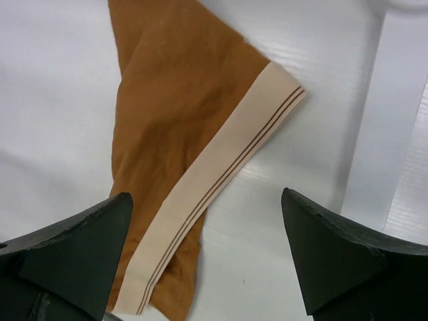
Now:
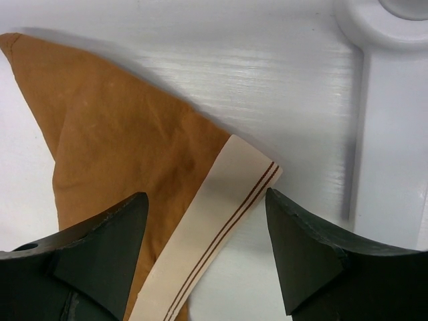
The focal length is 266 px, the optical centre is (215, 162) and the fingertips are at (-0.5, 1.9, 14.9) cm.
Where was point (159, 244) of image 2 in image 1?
[192, 155]
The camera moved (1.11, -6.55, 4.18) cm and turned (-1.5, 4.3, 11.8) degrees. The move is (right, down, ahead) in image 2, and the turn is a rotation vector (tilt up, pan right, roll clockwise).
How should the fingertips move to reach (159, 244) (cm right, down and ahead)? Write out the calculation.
In image 1: (192, 155)
Lens distortion: small
Corrected for the turn = (192, 155) rotated by (1.5, -4.3, -11.8) degrees = (170, 155)
Disparity in y = 155 - 244 = -89 px
Pixels from centre = 155 - 162 = -7 px
Depth = (focal length * move down - pixels from centre * move ahead) / disparity = (266 * (-6.55) - (-7) * 4.18) / (-89) = (-1742.3 - (-29.26)) / (-89) = -1713.04 / (-89) = 19.2 cm
Right of the camera = (x - centre x) * depth / focal length = (159 - 215) * 19.2 / 266 = -4.0 cm
Down from the camera = (y - centre y) * depth / focal length = (244 - 162) * 19.2 / 266 = 5.9 cm
From the fingertips = (right, down, depth) - fingertips = (-4.0, 5.9, 19.2) - (-0.5, 1.9, 14.9) = (-3.5, 4.0, 4.3) cm
Between the fingers? no
